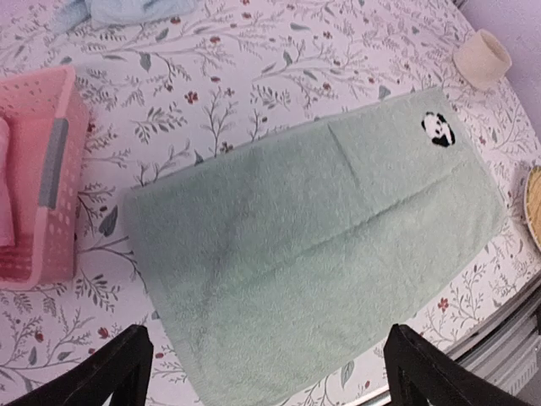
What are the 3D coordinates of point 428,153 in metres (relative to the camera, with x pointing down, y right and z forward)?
(-0.063, 0.224, 0.355)

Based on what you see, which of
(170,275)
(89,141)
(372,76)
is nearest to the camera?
(170,275)

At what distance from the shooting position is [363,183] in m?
0.321

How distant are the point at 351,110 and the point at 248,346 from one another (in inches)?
11.89

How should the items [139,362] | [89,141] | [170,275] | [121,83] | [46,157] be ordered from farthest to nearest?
[121,83] > [89,141] > [170,275] > [46,157] > [139,362]

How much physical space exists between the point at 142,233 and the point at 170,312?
8.2 cm

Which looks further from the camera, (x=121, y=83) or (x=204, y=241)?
(x=121, y=83)

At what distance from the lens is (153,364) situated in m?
0.229

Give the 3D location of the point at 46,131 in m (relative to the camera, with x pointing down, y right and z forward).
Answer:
(-0.081, -0.265, 0.268)

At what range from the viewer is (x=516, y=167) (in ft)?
1.302

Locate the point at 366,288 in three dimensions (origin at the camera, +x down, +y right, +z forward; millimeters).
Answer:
(96, 106, 286)

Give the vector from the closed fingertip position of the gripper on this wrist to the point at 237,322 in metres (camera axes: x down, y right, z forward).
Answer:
(0.066, -0.029, 0.163)

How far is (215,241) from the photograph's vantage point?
275mm

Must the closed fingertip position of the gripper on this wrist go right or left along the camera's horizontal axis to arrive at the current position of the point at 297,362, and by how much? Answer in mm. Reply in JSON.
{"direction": "right", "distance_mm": 30}

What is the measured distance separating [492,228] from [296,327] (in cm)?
33.2

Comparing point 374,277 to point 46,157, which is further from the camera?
point 374,277

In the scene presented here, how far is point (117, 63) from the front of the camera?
0.315 metres

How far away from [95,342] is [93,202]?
14.4 cm

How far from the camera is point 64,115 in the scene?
0.652 feet

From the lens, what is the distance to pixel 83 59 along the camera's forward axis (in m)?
0.309

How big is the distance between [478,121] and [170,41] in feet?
1.697

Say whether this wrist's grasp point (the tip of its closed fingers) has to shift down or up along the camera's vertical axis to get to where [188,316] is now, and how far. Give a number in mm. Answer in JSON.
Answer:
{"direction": "down", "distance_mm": 59}

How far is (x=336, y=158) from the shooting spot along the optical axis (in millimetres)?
324

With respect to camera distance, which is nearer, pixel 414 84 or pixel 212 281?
pixel 212 281

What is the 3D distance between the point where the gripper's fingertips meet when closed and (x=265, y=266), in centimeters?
18.3

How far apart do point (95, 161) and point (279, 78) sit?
0.797 feet

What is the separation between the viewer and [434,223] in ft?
1.066
